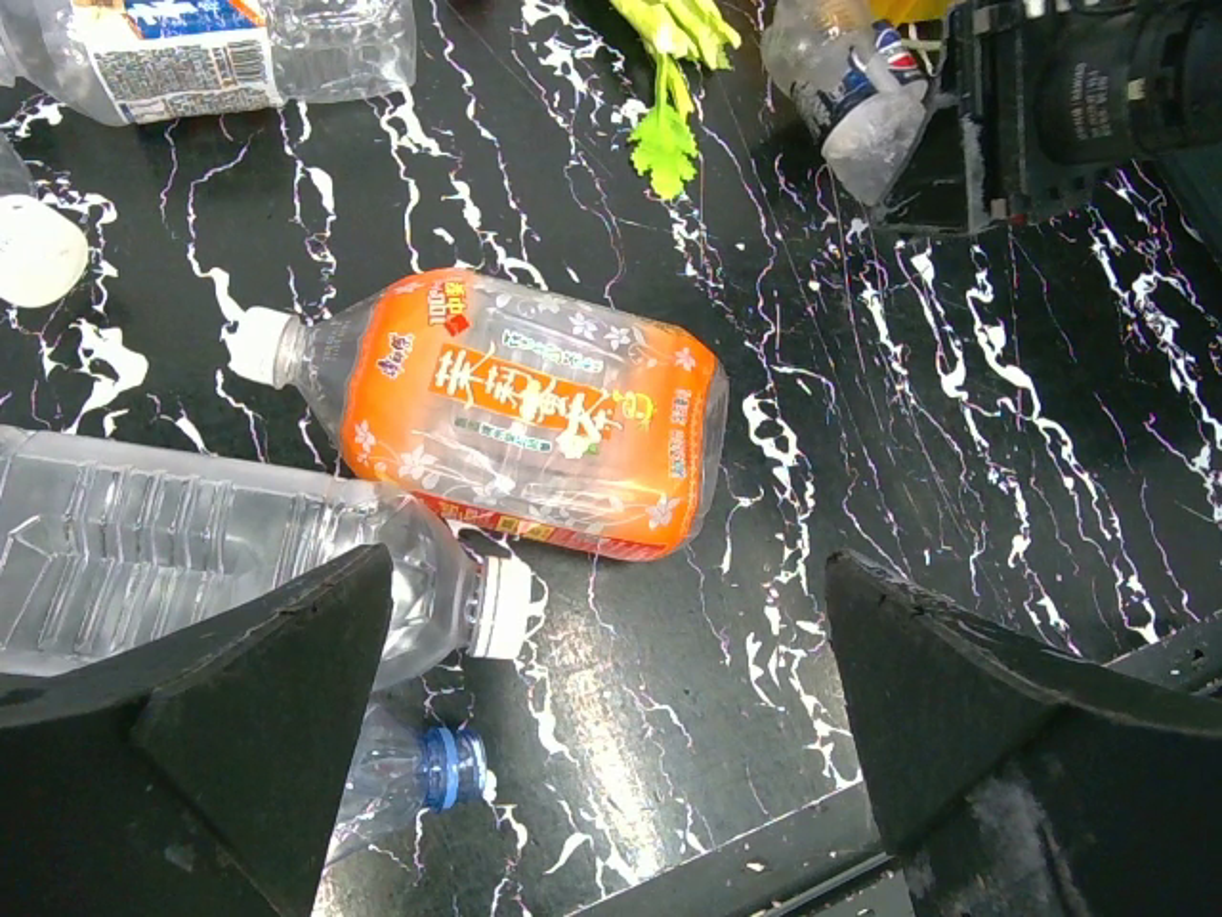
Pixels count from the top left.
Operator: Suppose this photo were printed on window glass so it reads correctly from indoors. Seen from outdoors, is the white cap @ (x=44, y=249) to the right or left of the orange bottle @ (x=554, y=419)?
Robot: Right.
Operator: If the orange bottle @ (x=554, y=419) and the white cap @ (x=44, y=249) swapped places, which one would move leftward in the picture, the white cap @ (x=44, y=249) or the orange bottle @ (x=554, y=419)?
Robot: The orange bottle.
